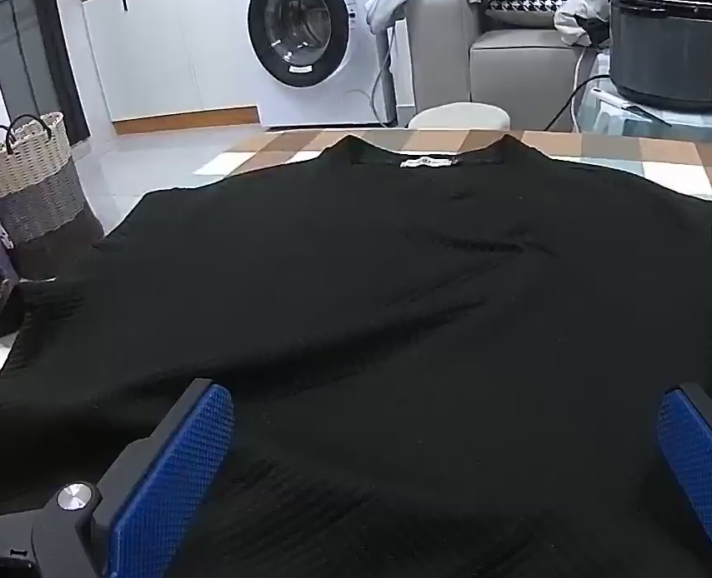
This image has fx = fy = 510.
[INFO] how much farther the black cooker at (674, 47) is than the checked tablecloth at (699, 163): 11 inches.
